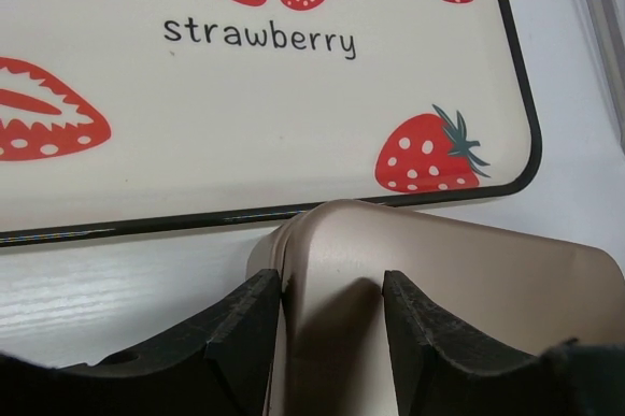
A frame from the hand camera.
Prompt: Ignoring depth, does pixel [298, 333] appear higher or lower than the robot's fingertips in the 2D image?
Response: In the 2D image, pixel [298, 333] appears lower than the robot's fingertips.

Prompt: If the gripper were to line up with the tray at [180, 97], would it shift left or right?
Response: My answer: left.

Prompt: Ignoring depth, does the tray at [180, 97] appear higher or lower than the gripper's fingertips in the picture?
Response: The tray at [180, 97] is higher in the picture.

